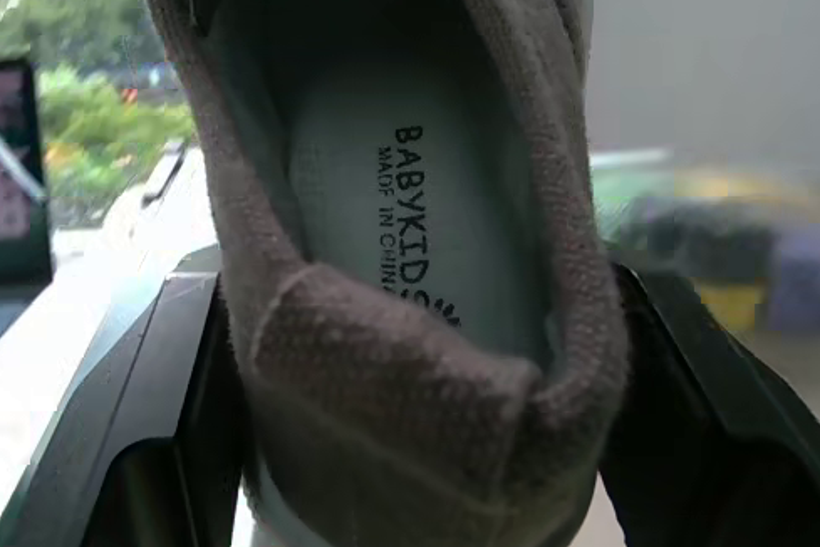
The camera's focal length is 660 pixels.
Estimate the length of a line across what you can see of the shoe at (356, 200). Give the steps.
True size ≈ 3.8 cm
Endpoints: (215, 215), (587, 177)
Size in the image = √((587 − 215)² + (215 − 177)²) = 374 px
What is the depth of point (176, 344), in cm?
7.1
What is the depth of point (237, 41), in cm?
9.5
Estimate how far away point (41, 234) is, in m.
0.58
